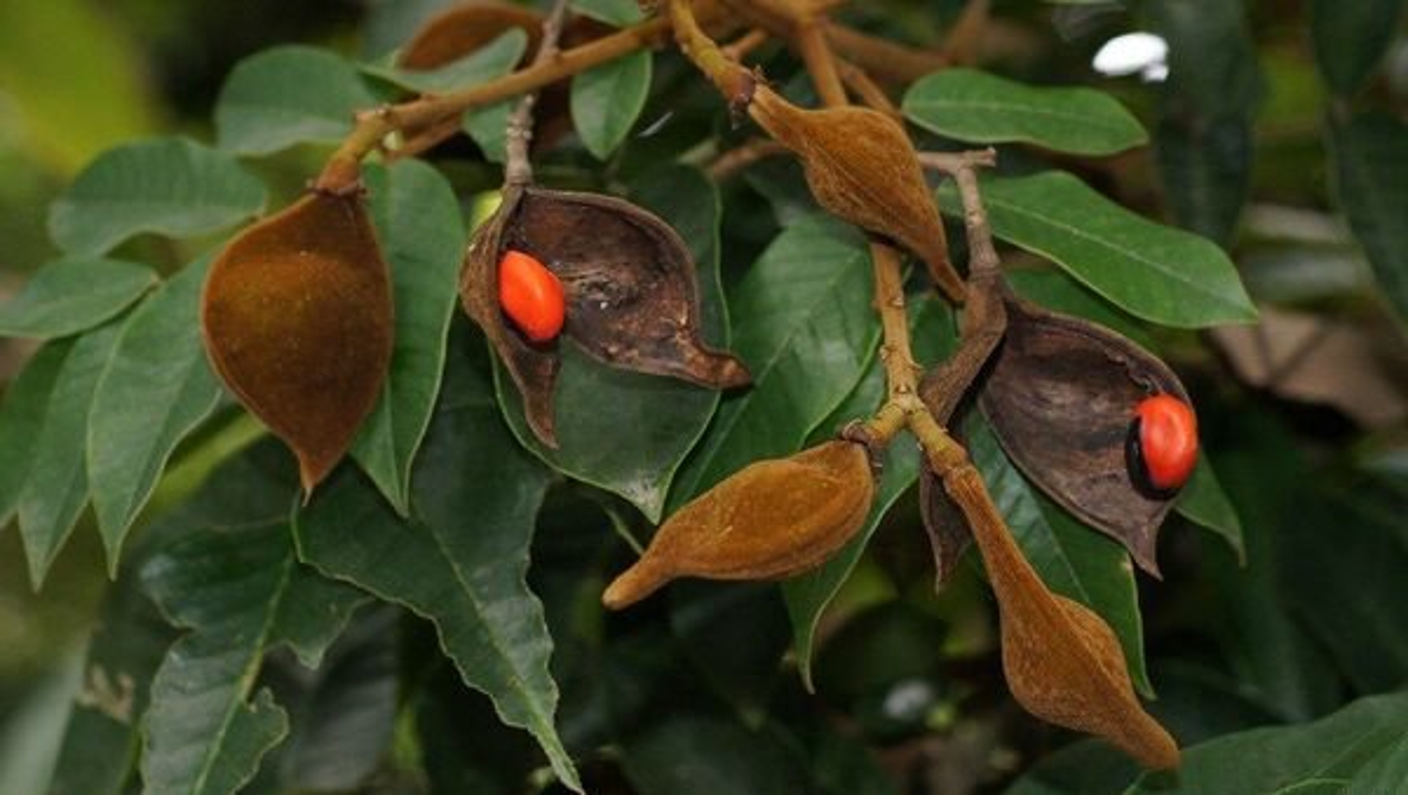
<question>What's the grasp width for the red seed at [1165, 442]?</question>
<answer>0.8 centimeters</answer>
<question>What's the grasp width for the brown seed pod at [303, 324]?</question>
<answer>2.4 centimeters</answer>
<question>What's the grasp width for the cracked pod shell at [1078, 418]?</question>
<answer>2.3 centimeters</answer>
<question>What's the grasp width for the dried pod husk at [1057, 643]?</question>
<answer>1.3 centimeters</answer>
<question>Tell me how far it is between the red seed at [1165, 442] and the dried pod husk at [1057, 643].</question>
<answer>3.9 centimeters</answer>
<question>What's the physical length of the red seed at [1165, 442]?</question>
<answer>1.2 centimeters</answer>
